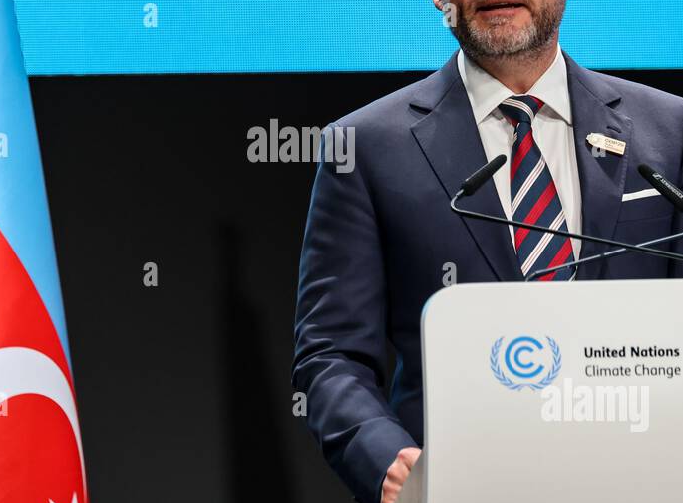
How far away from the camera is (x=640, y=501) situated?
4.43ft

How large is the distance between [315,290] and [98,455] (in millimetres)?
1299

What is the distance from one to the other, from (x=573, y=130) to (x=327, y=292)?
0.48m

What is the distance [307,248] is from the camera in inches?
86.7

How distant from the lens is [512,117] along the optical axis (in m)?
2.17

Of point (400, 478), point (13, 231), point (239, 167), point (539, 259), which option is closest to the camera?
point (400, 478)

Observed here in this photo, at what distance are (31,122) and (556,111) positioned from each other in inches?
46.2

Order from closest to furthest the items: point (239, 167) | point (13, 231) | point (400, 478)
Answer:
point (400, 478), point (13, 231), point (239, 167)

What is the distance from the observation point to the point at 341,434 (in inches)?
71.5

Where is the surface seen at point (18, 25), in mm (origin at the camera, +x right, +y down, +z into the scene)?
(-735, -513, 2993)

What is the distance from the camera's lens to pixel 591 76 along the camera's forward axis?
227cm

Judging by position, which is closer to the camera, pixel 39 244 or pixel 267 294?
pixel 39 244

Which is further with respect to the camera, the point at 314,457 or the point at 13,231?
the point at 314,457

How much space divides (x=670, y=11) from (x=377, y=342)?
4.48 ft

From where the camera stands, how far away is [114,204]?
3.21 m

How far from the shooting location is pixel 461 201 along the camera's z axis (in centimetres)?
207

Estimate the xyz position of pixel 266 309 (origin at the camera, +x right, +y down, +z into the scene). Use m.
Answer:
(-0.18, 0.14, 3.23)

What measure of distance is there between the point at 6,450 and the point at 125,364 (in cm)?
67

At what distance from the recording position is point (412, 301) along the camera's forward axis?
84.5 inches

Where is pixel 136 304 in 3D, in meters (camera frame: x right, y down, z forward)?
(-0.50, 0.13, 3.23)

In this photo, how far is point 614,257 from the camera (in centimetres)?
201

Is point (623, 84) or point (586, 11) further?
point (586, 11)

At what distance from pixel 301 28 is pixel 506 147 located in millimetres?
1054
